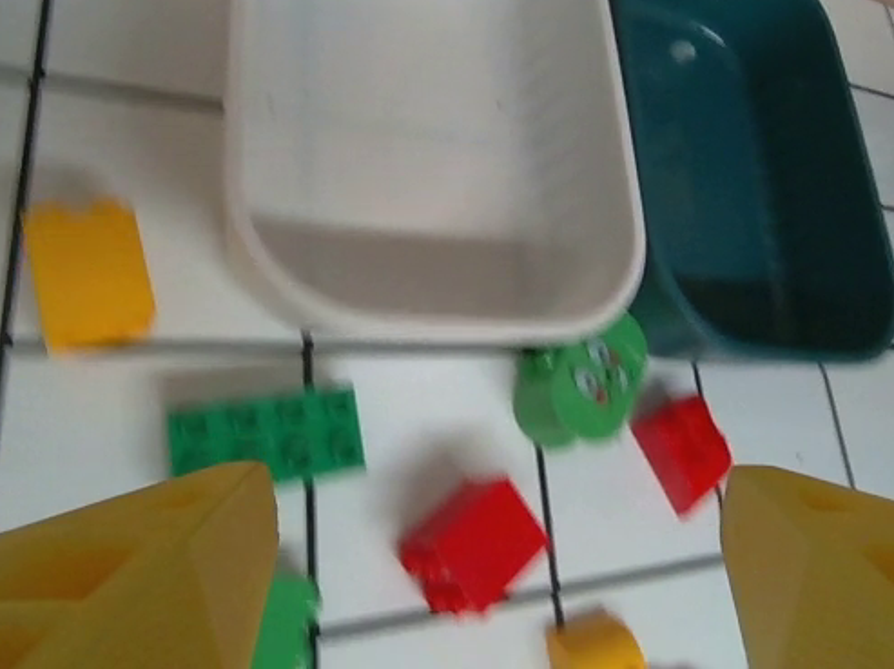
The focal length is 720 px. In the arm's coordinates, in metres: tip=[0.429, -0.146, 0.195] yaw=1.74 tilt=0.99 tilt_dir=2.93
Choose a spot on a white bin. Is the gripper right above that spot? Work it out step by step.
White bin: at (432, 178)
Spot straight below the gripper: (224, 537)
Gap right in the image ≈ 0.068 m
Gap up in the image ≈ 0.153 m
Image right, in the arm's axes = (cos(yaw), sin(yaw)) = (cos(1.74), sin(1.74)) = (-0.168, 0.986)
Image up, in the arm's axes = (-sin(yaw), cos(yaw)) = (-0.986, -0.168)
Move = gap right * image right + gap up * image up = 0.068 * (-0.168, 0.986) + 0.153 * (-0.986, -0.168) = (-0.162, 0.041) m
New position = tip + move = (0.429, -0.146) + (-0.162, 0.041) = (0.267, -0.105) m
Distance to move = sqrt((-0.162)^2 + 0.041^2) = 0.167 m
Lined up (within 0.02 m)? 0.167 >= 0.02, so no
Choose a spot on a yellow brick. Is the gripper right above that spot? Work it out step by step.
Yellow brick: at (593, 640)
Spot straight below the gripper: (224, 537)
Gap right in the image ≈ 0.142 m
Gap up in the image ≈ -0.035 m
Image right, in the arm's axes = (cos(yaw), sin(yaw)) = (cos(1.74), sin(1.74)) = (-0.168, 0.986)
Image up, in the arm's axes = (-sin(yaw), cos(yaw)) = (-0.986, -0.168)
Move = gap right * image right + gap up * image up = 0.142 * (-0.168, 0.986) + (-0.035) * (-0.986, -0.168) = (0.011, 0.146) m
New position = tip + move = (0.429, -0.146) + (0.011, 0.146) = (0.440, 0.000) m
Distance to move = sqrt(0.011^2 + 0.146^2) = 0.146 m
Lined up (within 0.02 m)? 0.146 >= 0.02, so no
